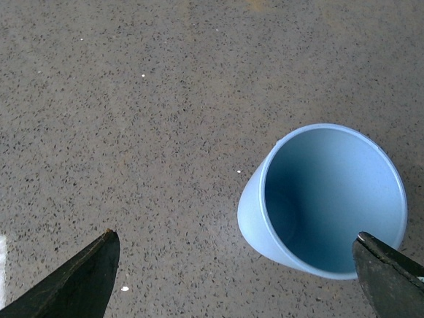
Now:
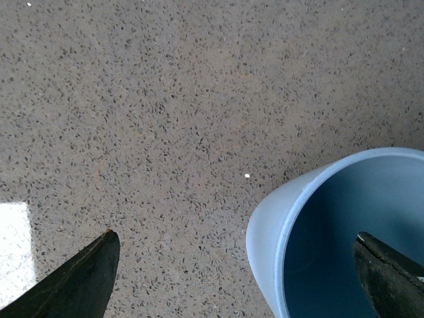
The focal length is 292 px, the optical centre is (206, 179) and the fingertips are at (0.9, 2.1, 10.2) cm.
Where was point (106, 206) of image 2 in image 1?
[127, 187]
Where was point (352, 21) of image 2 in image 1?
[316, 67]
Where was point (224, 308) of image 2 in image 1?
[218, 274]
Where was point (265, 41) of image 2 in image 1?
[254, 76]
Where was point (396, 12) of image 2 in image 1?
[348, 63]
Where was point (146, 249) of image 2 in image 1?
[157, 223]
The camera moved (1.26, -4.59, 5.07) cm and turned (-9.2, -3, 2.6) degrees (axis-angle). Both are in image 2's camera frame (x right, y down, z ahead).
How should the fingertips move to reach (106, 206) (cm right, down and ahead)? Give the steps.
Match in image 1: (127, 187)
Lens distortion: small
With the camera's turn undone = (127, 187) rotated by (9.2, 3, -2.6) degrees = (142, 143)
Disparity in y = 143 - 206 = -63 px
Pixels from centre = 143 - 179 = -36 px
Depth = (focal length × move down - pixels from centre × move ahead) / disparity = (292 × (-4.59) - (-36) × 5.07) / (-63) = (-1340.28 - (-182.52)) / (-63) = -1157.76 / (-63) = 18.4 cm
Right of the camera = (x - centre x) × depth / focal length = (106 - 206) × 18.4 / 292 = -6.3 cm
Down from the camera = (y - centre y) × depth / focal length = (206 - 179) × 18.4 / 292 = 1.7 cm
From the fingertips = (right, down, depth) - fingertips = (-6.3, 1.7, 18.4) - (0.9, 2.1, 10.2) = (-7.2, -0.4, 8.2) cm
Between the fingers? no
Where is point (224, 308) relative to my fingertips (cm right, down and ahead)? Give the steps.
Match in image 1: (218, 274)
Lens distortion: small
With the camera's turn undone = (218, 274) rotated by (9.2, 3, -2.6) degrees = (236, 224)
Disparity in y = 224 - 308 = -84 px
Pixels from centre = 224 - 179 = 45 px
Depth = (focal length × move down - pixels from centre × move ahead) / disparity = (292 × (-4.59) - 45 × 5.07) / (-84) = (-1340.28 - 228.15) / (-84) = -1568.43 / (-84) = 18.7 cm
Right of the camera = (x - centre x) × depth / focal length = (224 - 206) × 18.7 / 292 = 1.2 cm
Down from the camera = (y - centre y) × depth / focal length = (308 - 179) × 18.7 / 292 = 8.3 cm
From the fingertips = (right, down, depth) - fingertips = (1.2, 8.3, 18.7) - (0.9, 2.1, 10.2) = (0.3, 6.2, 8.5) cm
Between the fingers? no
